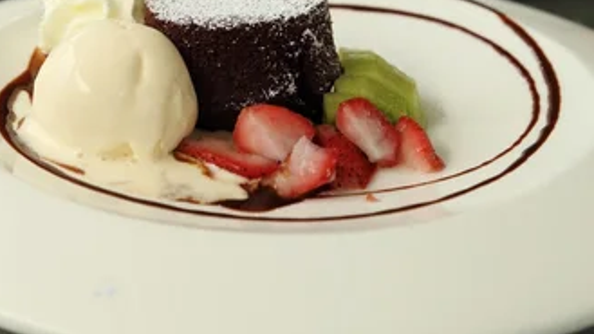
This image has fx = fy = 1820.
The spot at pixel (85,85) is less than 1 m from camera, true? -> Yes
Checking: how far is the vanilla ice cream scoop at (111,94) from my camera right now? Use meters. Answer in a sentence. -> Seen from the camera, the vanilla ice cream scoop at (111,94) lies at a depth of 0.627 m.
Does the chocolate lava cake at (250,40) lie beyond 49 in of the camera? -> No
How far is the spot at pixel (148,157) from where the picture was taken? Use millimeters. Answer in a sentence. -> Relative to the camera, the spot at pixel (148,157) sits at a depth of 625 mm.
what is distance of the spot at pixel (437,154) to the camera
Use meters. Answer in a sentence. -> In this image, the depth of the spot at pixel (437,154) is roughly 0.630 m.
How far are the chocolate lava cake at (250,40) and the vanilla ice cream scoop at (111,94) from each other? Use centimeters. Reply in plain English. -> Straight-line distance, the chocolate lava cake at (250,40) to the vanilla ice cream scoop at (111,94): 5.8 cm.
